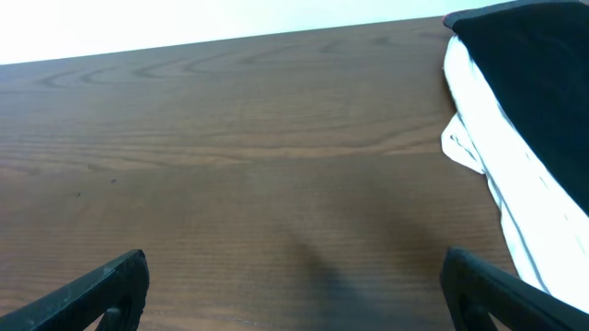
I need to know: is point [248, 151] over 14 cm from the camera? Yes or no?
Yes.

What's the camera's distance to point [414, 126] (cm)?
33.2 cm.

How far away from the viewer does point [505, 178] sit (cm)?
25.2 cm.

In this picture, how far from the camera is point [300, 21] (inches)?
21.8 in.

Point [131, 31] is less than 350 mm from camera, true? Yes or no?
No.

